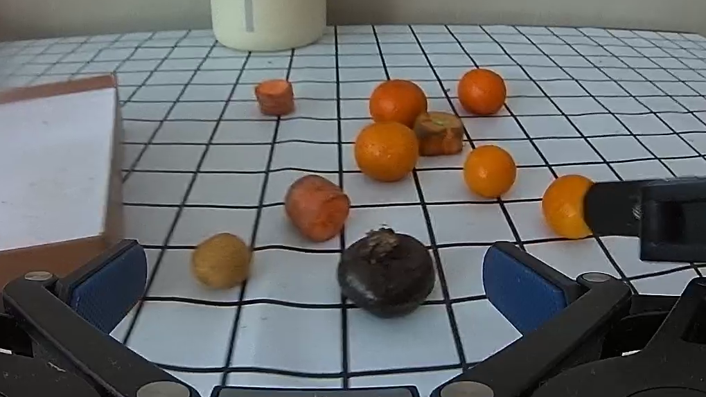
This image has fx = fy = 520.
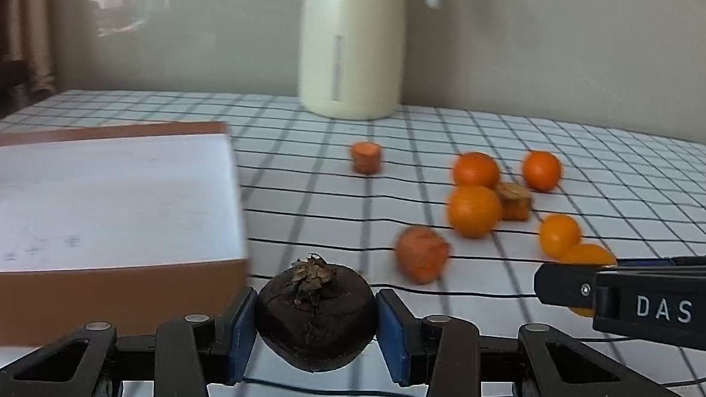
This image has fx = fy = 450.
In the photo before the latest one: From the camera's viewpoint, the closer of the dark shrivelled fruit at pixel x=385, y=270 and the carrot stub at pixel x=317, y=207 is the dark shrivelled fruit.
